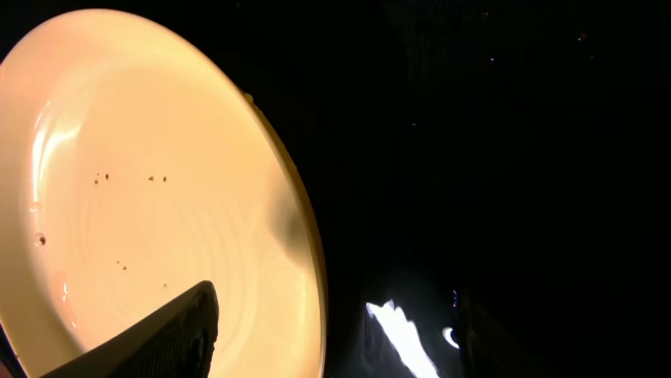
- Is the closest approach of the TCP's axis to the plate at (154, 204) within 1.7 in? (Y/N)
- N
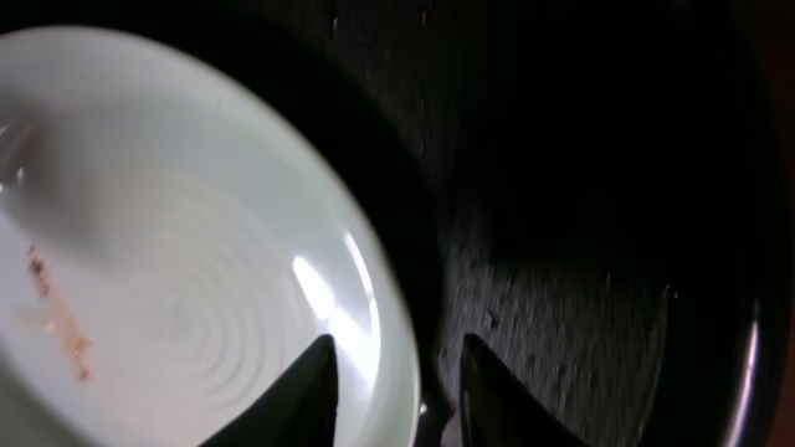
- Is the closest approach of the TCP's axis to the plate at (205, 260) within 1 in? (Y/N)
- N
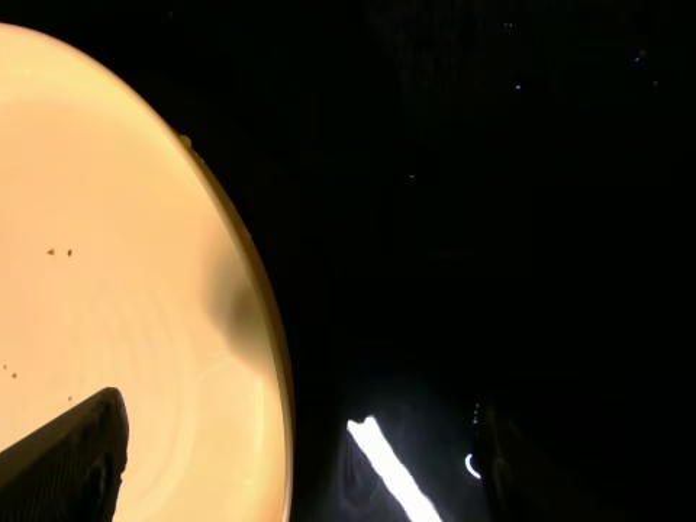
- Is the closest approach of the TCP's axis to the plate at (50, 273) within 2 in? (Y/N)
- N
